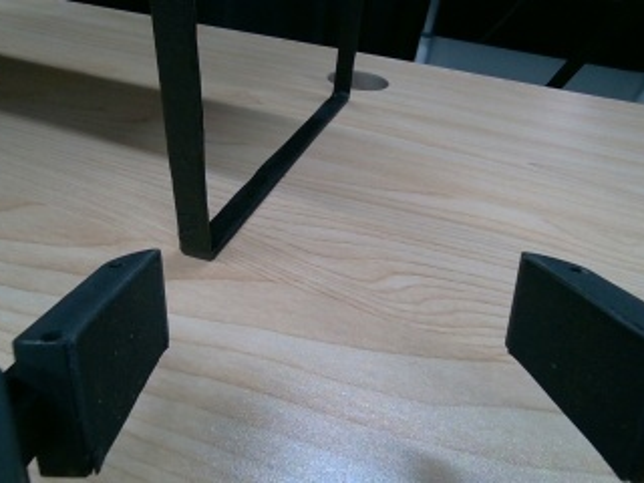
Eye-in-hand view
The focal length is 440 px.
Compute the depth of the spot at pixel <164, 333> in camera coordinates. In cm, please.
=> approx. 10.6 cm
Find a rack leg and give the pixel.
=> <180, 131>
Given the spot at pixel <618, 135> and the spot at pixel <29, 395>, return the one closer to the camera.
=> the spot at pixel <29, 395>
